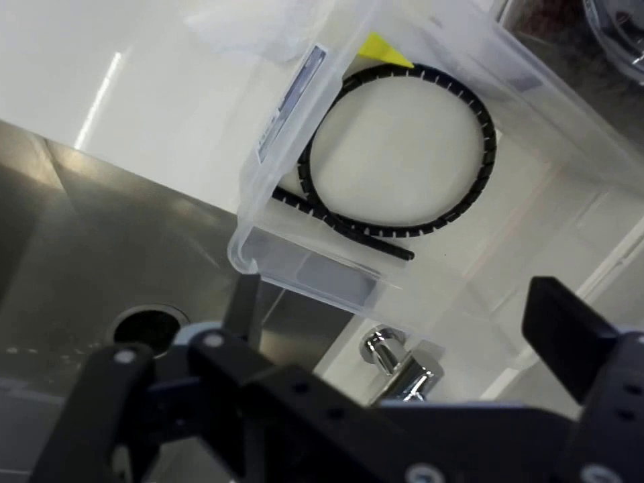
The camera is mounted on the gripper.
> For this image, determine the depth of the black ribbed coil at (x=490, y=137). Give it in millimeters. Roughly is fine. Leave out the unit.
448
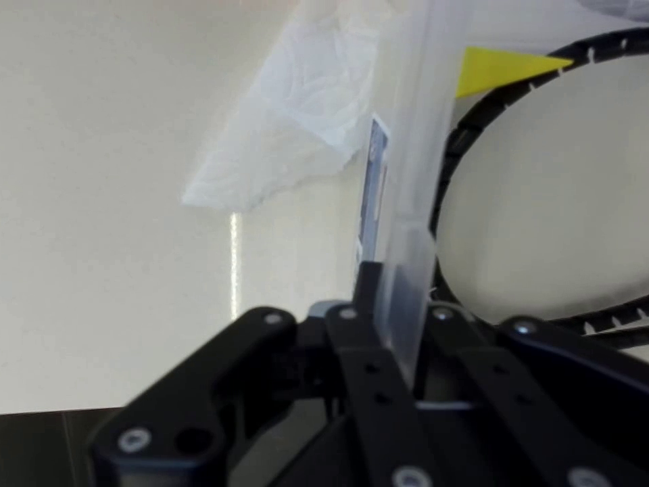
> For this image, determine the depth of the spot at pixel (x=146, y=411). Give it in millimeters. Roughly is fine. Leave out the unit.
89
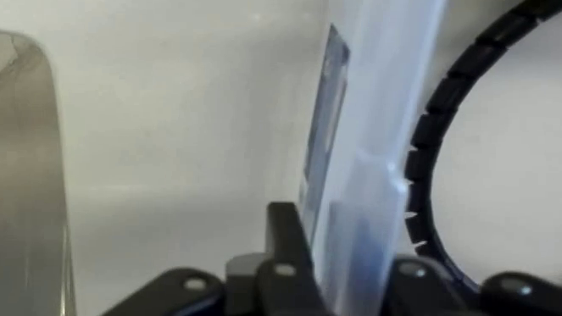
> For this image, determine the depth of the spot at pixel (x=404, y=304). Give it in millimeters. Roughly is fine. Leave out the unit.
118
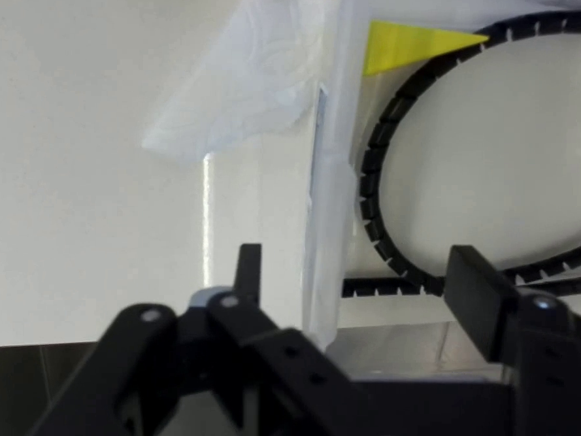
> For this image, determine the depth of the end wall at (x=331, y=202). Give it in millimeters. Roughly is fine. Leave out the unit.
260
